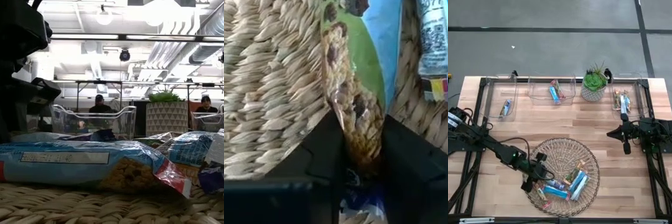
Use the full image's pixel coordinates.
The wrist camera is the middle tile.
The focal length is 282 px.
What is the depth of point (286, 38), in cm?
12.2
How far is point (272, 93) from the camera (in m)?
0.116
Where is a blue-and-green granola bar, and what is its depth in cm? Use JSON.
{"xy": [357, 48], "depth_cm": 9.2}
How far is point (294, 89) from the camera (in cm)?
11.7
